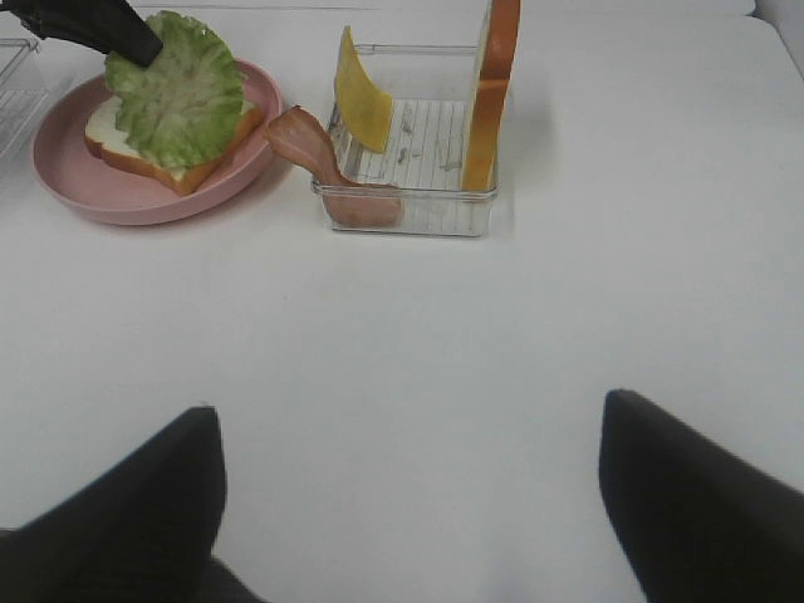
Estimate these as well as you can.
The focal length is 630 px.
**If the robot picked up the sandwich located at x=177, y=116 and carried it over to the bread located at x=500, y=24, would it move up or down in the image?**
up

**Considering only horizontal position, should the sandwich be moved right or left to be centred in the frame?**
right

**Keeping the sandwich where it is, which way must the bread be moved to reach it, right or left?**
left

